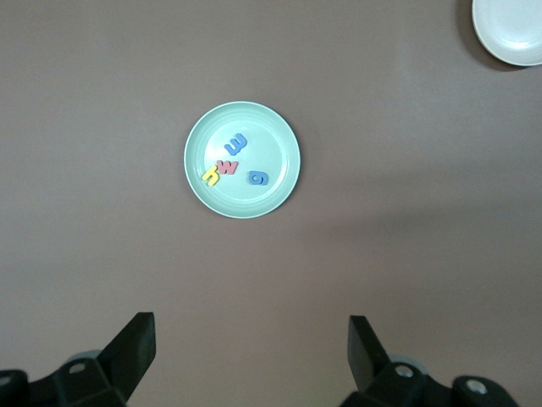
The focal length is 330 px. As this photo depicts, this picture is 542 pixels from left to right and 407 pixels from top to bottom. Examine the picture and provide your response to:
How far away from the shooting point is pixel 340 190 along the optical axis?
0.596m

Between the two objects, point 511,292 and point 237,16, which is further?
point 511,292

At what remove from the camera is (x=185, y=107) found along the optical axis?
57.4 cm

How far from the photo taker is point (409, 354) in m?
0.646

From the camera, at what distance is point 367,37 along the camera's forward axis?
55.7cm

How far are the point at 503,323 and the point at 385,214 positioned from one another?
325 millimetres

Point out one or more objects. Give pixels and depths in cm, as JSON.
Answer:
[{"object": "green plate", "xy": [275, 195], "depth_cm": 58.2}, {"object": "yellow hooked letter", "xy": [210, 175], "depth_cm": 58.1}, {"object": "cream-white plate", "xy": [512, 29], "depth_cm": 55.3}]

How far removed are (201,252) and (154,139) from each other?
0.723 feet

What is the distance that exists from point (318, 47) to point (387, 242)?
37.0cm

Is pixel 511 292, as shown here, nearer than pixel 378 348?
No

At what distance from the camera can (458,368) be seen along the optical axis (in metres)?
0.651

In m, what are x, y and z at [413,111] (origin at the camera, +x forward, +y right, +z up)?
(0.576, 0.247, 0.168)

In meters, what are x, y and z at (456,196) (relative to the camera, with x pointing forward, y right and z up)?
(0.599, 0.336, 0.020)

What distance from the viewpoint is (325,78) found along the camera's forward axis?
567mm

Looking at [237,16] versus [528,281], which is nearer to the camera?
[237,16]

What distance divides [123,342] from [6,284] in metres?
0.684

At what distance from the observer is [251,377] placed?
0.653m

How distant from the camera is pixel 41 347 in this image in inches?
25.26
